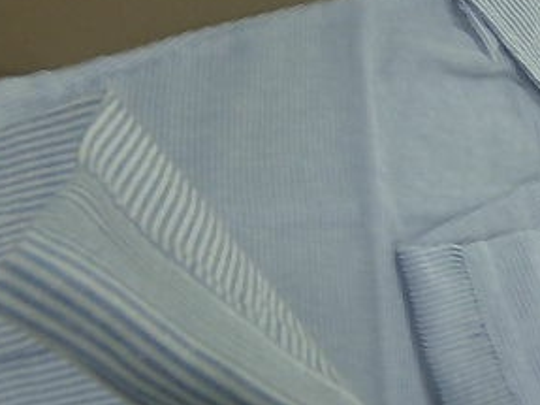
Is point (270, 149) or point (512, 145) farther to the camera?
point (512, 145)

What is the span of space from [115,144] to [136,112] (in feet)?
0.471

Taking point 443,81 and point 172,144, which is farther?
point 443,81

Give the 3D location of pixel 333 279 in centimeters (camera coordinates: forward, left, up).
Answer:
(34.5, -2.5, -3.0)

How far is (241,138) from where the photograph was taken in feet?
1.128

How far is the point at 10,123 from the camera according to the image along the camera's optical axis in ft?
1.046

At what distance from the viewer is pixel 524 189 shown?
379 millimetres

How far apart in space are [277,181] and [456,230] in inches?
3.15

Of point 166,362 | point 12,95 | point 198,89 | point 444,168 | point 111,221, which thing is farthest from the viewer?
point 444,168

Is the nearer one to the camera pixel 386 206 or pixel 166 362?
pixel 166 362

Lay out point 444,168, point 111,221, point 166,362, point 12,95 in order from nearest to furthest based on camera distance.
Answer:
1. point 166,362
2. point 111,221
3. point 12,95
4. point 444,168

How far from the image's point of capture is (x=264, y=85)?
0.352 metres

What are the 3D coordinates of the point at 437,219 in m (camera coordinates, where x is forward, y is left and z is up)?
(0.364, -0.070, -0.007)

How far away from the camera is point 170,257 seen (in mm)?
167

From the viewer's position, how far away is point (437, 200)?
1.200 ft

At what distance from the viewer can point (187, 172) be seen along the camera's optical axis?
33.5 centimetres

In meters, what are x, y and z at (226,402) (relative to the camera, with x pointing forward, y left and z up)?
(0.140, 0.006, -0.030)

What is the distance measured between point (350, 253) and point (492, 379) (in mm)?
78

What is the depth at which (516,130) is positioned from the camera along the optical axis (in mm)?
384

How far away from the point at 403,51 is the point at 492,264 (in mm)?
99

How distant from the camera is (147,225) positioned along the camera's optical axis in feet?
0.563

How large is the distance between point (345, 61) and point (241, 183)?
0.071m

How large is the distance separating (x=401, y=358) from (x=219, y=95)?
12.6 centimetres
